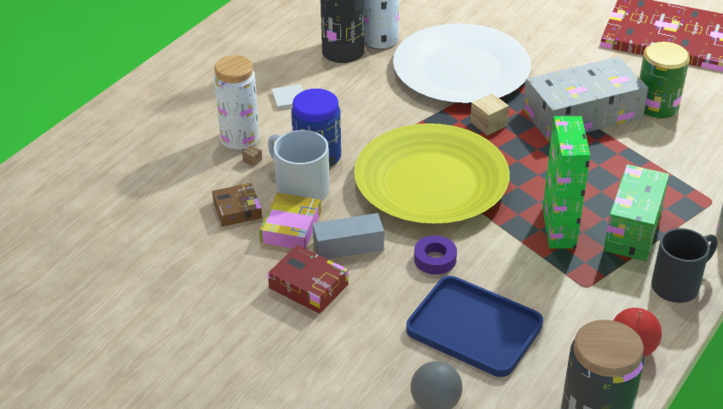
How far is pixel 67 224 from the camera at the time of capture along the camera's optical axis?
1840 millimetres

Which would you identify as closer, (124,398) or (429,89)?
(124,398)

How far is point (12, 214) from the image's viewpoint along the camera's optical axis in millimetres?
1858

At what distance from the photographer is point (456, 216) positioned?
5.968 feet

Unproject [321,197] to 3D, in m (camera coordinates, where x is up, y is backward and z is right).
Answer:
(0.011, -1.871, -0.061)

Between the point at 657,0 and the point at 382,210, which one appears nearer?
the point at 382,210

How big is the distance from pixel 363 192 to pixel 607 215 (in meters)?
0.372

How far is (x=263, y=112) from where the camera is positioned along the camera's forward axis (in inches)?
80.61

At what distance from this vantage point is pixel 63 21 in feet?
11.714

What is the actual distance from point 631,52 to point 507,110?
325 mm

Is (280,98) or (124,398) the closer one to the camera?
(124,398)

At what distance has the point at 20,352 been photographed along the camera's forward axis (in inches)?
64.88

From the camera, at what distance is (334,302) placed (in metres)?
1.715

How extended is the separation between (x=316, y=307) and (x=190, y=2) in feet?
7.011

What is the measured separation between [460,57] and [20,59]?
67.43 inches

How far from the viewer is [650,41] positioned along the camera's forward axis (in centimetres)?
216.5

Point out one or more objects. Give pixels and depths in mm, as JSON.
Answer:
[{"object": "mug", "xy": [301, 174], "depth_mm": 1824}]

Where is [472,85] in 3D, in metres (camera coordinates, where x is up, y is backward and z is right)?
(0.205, -2.092, 0.192)
